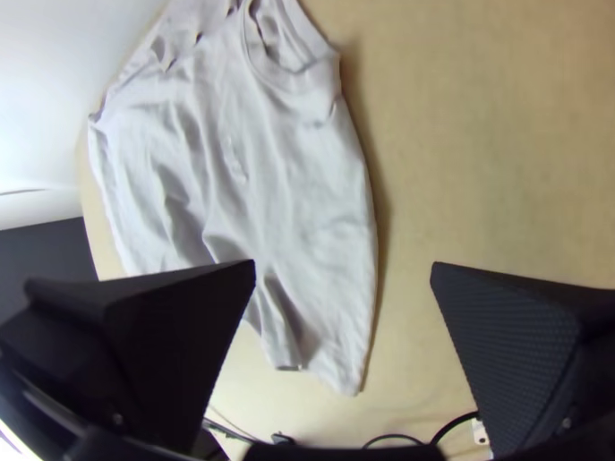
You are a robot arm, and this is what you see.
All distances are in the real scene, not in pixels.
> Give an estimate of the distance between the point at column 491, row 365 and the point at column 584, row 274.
0.188 m
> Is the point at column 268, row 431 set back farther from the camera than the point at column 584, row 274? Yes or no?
Yes
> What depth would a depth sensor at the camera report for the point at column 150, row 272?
0.506 m
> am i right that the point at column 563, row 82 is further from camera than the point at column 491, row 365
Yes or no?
Yes
